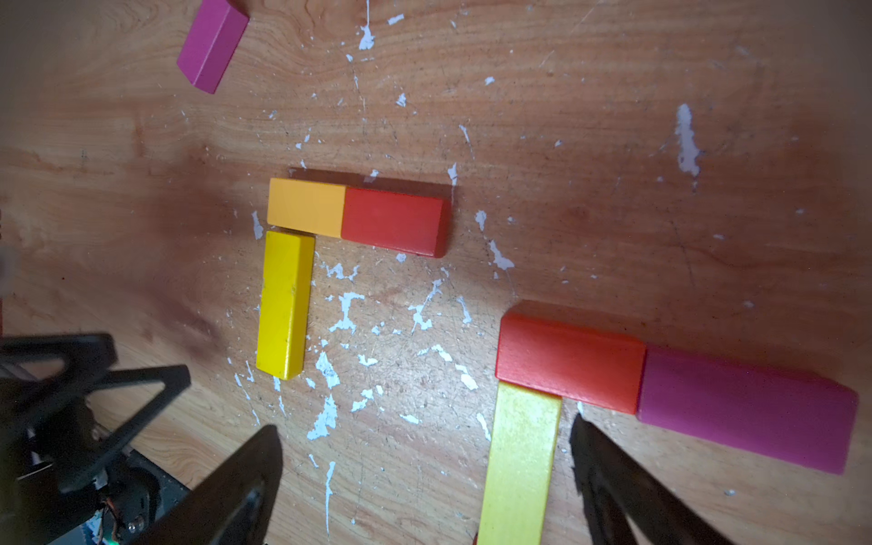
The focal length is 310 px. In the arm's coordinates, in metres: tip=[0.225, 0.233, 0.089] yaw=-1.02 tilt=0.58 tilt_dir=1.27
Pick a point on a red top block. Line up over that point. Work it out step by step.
Red top block: at (570, 363)
Spot straight below the gripper: (485, 362)
Offset right in the picture ≈ 0.041 m
Offset up in the picture ≈ 0.010 m
Picture right, in the arm's axes = (cos(yaw), sin(yaw)) = (cos(-1.02), sin(-1.02)) = (0.523, -0.852)
Picture up, in the arm's axes = (-sin(yaw), cos(yaw)) = (0.852, 0.523)
Move = offset right × picture right + offset up × picture up = 0.041 × (0.523, -0.852) + 0.010 × (0.852, 0.523) = (0.030, -0.030) m
Target = tip + move = (0.225, 0.233) + (0.030, -0.030) = (0.255, 0.203) m
Distance to move = √(0.030² + (-0.030)²) = 0.042 m
Lined up already (within 0.02 m)? 0.042 ≥ 0.02, so no
